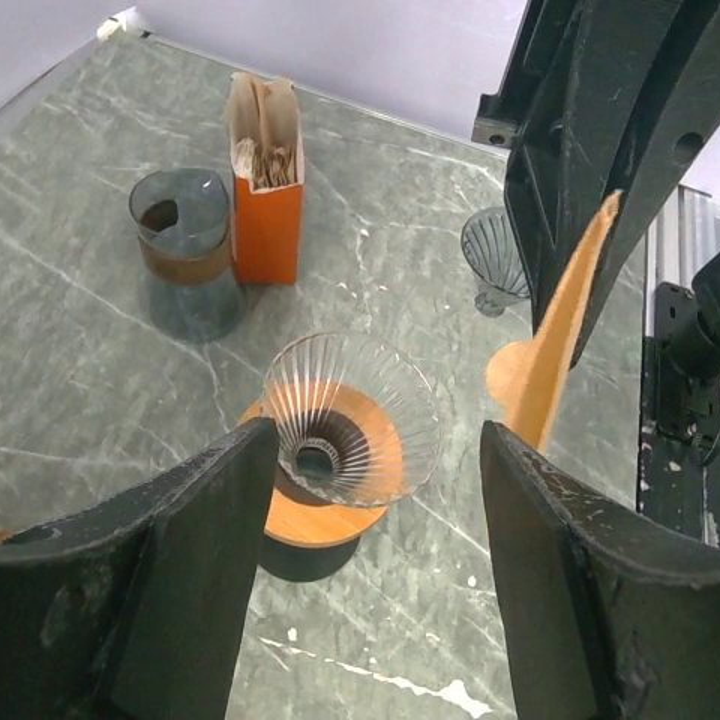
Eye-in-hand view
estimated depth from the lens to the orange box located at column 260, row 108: 488 millimetres
